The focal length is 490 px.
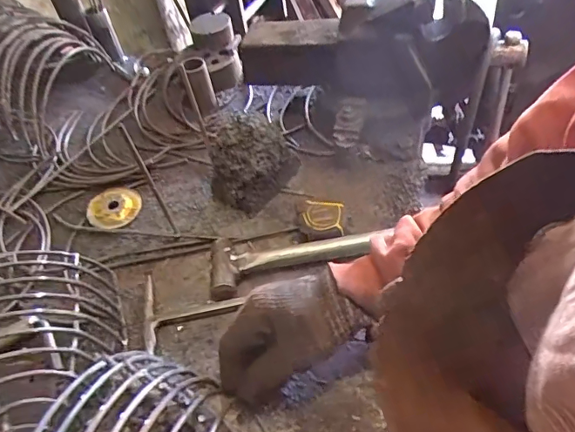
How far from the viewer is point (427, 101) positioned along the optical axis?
69.2 centimetres

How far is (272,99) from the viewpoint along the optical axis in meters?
0.77

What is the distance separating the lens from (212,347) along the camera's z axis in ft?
1.71

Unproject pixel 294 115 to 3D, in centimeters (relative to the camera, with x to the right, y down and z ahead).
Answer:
(1.0, -16.0, 77.4)

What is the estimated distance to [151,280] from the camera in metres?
0.58

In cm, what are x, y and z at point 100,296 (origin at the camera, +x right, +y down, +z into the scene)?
(-20.6, 8.9, 53.5)

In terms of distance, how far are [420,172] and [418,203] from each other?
0.04 m

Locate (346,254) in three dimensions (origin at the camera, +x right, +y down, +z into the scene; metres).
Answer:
(0.069, 0.045, 0.568)

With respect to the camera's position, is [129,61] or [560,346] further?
[129,61]

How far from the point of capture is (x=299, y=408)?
46.4 cm

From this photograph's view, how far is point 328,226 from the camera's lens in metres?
0.57

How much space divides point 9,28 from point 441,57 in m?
0.62

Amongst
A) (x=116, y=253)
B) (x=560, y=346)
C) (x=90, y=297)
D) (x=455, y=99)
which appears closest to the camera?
(x=560, y=346)

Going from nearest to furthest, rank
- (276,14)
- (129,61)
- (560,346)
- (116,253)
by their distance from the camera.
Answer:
(560,346)
(116,253)
(129,61)
(276,14)

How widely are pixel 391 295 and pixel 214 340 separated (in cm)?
33.0

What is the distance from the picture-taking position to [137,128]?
2.475 ft

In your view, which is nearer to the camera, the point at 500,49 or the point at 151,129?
the point at 500,49

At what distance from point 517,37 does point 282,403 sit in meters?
0.51

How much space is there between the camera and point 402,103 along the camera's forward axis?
0.70 metres

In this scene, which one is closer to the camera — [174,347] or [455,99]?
[174,347]

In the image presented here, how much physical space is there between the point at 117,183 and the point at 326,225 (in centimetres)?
31.7

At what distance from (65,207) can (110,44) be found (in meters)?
0.35

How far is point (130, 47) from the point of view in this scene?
1.49 metres
